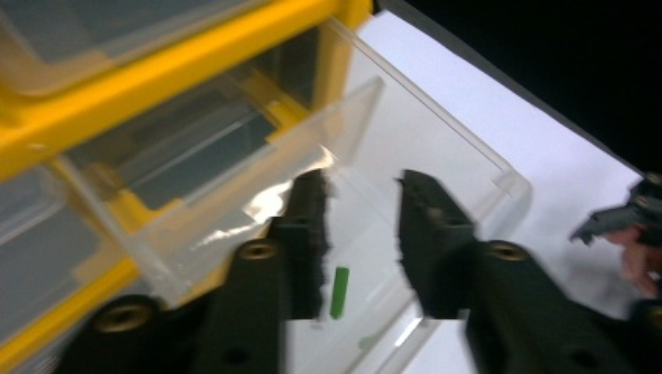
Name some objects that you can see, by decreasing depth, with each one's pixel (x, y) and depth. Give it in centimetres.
clear plastic drawer: [52, 248]; 12.9 cm
yellow drawer cabinet: [252, 41]; 12.3 cm
clear plastic drawer: [46, 45]; 8.5 cm

